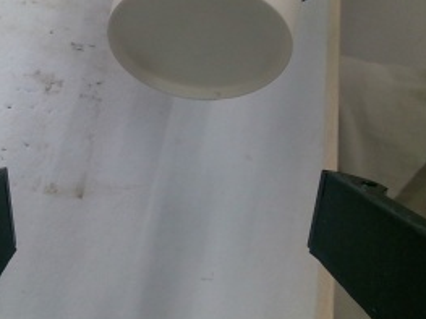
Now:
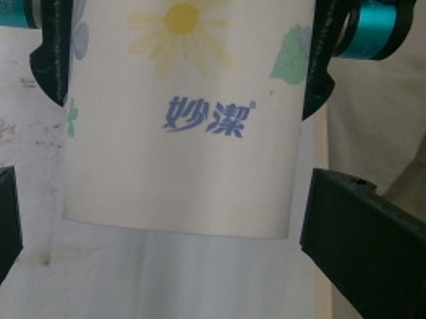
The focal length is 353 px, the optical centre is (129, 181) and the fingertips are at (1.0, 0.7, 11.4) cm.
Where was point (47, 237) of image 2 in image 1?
[83, 174]
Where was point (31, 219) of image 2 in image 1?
[70, 158]
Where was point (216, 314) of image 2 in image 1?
[226, 254]
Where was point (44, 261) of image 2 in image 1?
[78, 194]
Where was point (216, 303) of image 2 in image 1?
[226, 244]
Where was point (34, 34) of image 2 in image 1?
[88, 8]
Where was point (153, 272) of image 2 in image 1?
[172, 212]
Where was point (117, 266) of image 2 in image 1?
[141, 204]
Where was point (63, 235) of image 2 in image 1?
[97, 174]
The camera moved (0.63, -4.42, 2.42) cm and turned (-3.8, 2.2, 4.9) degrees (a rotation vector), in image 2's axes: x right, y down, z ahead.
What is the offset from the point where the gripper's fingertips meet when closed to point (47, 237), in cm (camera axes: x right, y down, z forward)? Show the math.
Same point in image 1: (83, 174)
Lens distortion: small
Without the rotation = (83, 174) rotated by (3.8, -2.2, -4.9) degrees = (68, 155)
Disparity in y = 155 - 237 = -82 px
Pixels from centre = 155 - 181 = -26 px
Depth = (focal length × move down - pixels from centre × move ahead) / disparity = (353 × (-4.42) - (-26) × 2.42) / (-82) = (-1560.26 - (-62.92)) / (-82) = -1497.34 / (-82) = 18.3 cm
Right of the camera = (x - centre x) × depth / focal length = (47 - 129) × 18.3 / 353 = -4.3 cm
Down from the camera = (y - centre y) × depth / focal length = (237 - 181) × 18.3 / 353 = 2.9 cm
Offset = (right, down, depth) - fingertips = (-4.3, 2.9, 18.3) - (1.0, 0.7, 11.4) = (-5.3, 2.2, 6.9) cm
Would closing now pinch that exact spot? no
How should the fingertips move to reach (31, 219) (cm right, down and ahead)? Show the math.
Same point in image 1: (70, 158)
Lens distortion: small
Without the rotation = (70, 158) rotated by (3.8, -2.2, -4.9) degrees = (53, 140)
Disparity in y = 140 - 219 = -79 px
Pixels from centre = 140 - 181 = -41 px
Depth = (focal length × move down - pixels from centre × move ahead) / disparity = (353 × (-4.42) - (-41) × 2.42) / (-79) = (-1560.26 - (-99.22)) / (-79) = -1461.04 / (-79) = 18.5 cm
Right of the camera = (x - centre x) × depth / focal length = (31 - 129) × 18.5 / 353 = -5.1 cm
Down from the camera = (y - centre y) × depth / focal length = (219 - 181) × 18.5 / 353 = 2.0 cm
Offset = (right, down, depth) - fingertips = (-5.1, 2.0, 18.5) - (1.0, 0.7, 11.4) = (-6.1, 1.3, 7.1) cm
Would closing now pinch that exact spot? no
